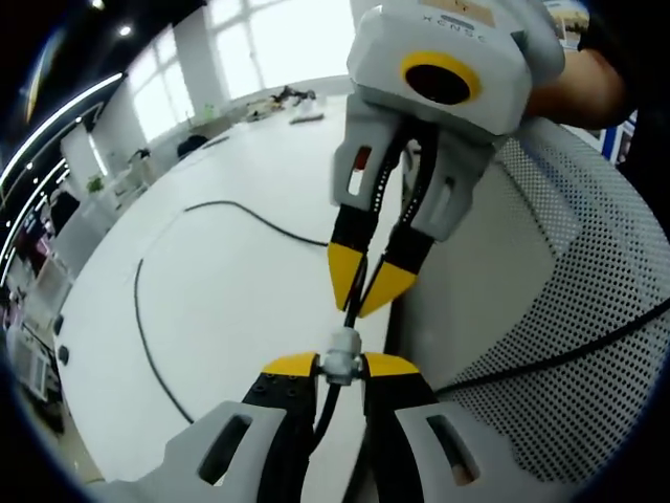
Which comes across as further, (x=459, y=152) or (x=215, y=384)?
(x=215, y=384)

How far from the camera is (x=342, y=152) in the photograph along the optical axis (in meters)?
0.11

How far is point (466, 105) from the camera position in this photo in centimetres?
6.1

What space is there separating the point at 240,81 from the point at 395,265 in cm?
266.4

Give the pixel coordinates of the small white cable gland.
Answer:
(340, 357)

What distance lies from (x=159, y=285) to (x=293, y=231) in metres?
0.29

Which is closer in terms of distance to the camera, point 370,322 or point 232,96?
point 370,322

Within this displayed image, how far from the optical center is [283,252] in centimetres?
33.5

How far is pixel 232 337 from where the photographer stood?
244 millimetres

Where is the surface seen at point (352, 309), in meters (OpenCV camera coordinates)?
(0.008, 0.033, 0.129)

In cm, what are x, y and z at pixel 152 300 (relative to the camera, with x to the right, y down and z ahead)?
(-34.8, 8.7, 29.8)

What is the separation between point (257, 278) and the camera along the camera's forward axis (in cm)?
30.6

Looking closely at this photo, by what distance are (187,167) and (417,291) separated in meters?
1.08

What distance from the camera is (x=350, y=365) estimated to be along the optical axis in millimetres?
106

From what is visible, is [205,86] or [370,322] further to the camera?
[205,86]

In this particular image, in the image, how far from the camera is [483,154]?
8.8 centimetres

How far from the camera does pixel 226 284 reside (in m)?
0.30

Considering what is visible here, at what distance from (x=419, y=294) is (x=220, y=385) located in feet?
0.86
